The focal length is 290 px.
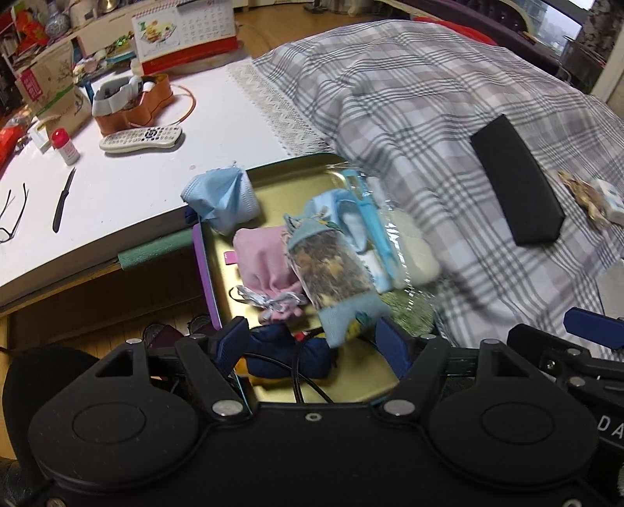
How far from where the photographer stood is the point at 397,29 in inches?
19.21

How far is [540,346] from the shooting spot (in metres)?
0.094

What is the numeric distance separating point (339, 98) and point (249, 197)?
0.670 ft

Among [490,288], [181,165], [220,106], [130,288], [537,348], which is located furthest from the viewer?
[130,288]

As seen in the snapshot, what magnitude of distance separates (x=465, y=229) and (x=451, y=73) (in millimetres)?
349

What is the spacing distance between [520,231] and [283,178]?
297 mm

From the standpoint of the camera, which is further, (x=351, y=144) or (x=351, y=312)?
(x=351, y=144)

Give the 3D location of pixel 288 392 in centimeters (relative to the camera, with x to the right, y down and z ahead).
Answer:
(-2.5, 13.3, 25.7)

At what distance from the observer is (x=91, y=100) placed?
371mm

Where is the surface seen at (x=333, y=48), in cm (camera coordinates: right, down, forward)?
(3.7, -40.0, 46.6)

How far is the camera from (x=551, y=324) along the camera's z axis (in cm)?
22.1

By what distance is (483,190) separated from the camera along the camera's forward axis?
293mm

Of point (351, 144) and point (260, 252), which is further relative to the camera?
point (351, 144)

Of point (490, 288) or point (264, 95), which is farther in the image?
point (264, 95)

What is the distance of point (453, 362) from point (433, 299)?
0.695 ft

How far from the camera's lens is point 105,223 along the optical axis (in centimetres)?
35.5

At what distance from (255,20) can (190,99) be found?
6.038ft

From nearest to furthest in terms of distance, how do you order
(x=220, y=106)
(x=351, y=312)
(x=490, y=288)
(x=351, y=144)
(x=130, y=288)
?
(x=351, y=312)
(x=490, y=288)
(x=351, y=144)
(x=220, y=106)
(x=130, y=288)

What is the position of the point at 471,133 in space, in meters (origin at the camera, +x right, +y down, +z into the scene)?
(0.221, -0.170, 0.344)

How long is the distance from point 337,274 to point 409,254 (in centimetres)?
8.3

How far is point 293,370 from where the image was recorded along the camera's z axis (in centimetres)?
23.6

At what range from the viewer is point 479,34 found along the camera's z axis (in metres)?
0.897

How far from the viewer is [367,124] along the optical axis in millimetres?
354
